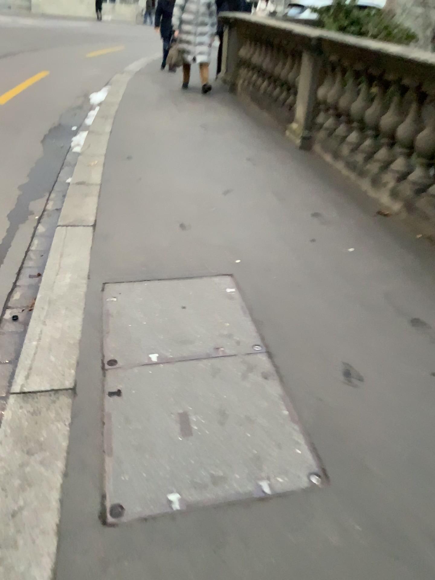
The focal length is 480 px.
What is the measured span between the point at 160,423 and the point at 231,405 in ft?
0.92

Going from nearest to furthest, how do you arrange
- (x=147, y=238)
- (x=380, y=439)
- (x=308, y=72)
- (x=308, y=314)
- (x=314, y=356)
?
(x=380, y=439), (x=314, y=356), (x=308, y=314), (x=147, y=238), (x=308, y=72)

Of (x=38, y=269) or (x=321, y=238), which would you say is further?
(x=321, y=238)

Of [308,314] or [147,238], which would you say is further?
[147,238]

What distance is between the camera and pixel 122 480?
155 cm

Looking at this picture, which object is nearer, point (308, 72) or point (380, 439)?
point (380, 439)

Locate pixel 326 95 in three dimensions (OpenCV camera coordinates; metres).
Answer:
(1.05, -1.80, 4.56)

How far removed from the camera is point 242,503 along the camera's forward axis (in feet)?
4.94

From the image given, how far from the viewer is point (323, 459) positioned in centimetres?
165

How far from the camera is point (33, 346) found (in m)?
2.10

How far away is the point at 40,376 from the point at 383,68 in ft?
10.6

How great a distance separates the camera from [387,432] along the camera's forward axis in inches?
69.3

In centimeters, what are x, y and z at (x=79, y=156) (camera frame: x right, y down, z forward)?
(-130, -120, 452)

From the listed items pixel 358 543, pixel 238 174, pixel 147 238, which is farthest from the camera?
pixel 238 174

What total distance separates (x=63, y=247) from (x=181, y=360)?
1302 millimetres

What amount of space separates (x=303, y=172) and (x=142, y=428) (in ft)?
10.5

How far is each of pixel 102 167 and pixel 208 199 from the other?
1.14 meters

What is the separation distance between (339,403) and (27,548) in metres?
1.18

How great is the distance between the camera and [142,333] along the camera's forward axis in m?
2.22

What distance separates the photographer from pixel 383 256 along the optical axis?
118 inches

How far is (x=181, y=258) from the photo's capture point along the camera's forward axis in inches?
113

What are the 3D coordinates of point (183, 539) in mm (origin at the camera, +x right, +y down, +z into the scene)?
(-96, 739, 1383)

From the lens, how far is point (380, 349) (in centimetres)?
218
